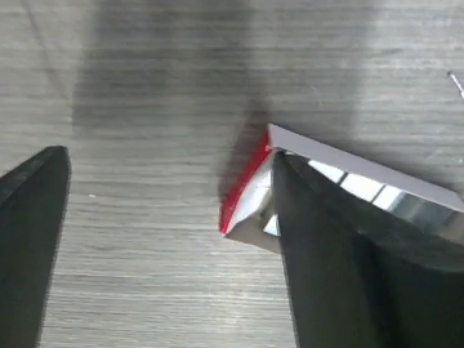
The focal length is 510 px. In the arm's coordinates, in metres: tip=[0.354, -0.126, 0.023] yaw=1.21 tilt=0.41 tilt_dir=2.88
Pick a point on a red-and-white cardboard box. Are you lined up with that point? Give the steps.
Red-and-white cardboard box: pixel (423, 203)
Going straight down, the gripper lands at: (169, 140)
Error right in the picture ~ 0.079 m
Error up in the picture ~ -0.015 m
Picture right, in the arm's axes = (cos(yaw), sin(yaw)) = (cos(1.21), sin(1.21)) = (0.353, 0.936)
Picture up, in the arm's axes = (-sin(yaw), cos(yaw)) = (-0.936, 0.353)
Move = error right * picture right + error up * picture up = 0.079 * (0.353, 0.936) + (-0.015) * (-0.936, 0.353) = (0.042, 0.069) m
New position = tip + move = (0.354, -0.126) + (0.042, 0.069) = (0.396, -0.057) m
Length of the move = sqrt(0.042**2 + 0.069**2) = 0.081 m
Lined up (within 0.02 m)? 0.081 >= 0.02, so no
